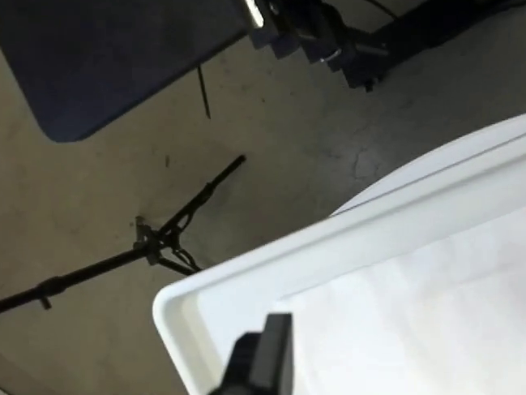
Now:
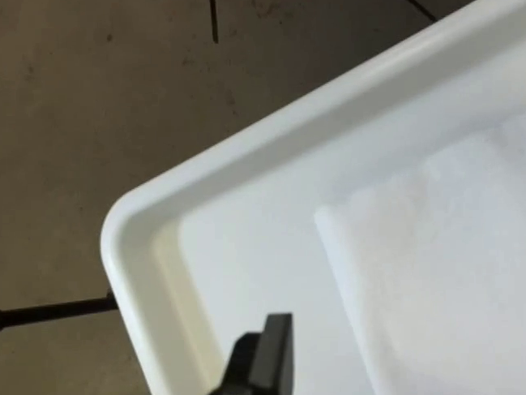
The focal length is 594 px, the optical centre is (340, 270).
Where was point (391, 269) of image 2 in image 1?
[318, 332]
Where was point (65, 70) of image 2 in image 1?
hidden
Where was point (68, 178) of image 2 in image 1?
hidden
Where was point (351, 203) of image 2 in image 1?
[295, 295]
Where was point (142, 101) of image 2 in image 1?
hidden
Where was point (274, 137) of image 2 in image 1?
[248, 266]
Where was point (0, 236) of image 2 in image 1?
[30, 176]
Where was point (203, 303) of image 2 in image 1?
[214, 341]
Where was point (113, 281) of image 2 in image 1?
[162, 334]
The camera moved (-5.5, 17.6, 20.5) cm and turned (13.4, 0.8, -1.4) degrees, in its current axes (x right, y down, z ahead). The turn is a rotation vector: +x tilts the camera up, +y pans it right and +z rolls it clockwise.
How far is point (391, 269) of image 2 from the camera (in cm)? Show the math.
Match in image 1: (318, 332)
Lens distortion: small
With the camera's turn undone = (318, 332) rotated by (-13.4, -0.8, 1.4) degrees = (305, 478)
Disparity in y = 478 - 269 = 209 px
Pixels from centre = 478 - 270 = 208 px
Depth = (focal length * move down - pixels from centre * move ahead) / disparity = (594 * 17.6 - 208 * 20.5) / 209 = (10454.4 - 4264) / 209 = 6190.4 / 209 = 29.6 cm
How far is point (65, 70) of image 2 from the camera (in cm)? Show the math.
Match in image 1: hidden, so can't triangulate
Estimated depth ~ 126.4 cm
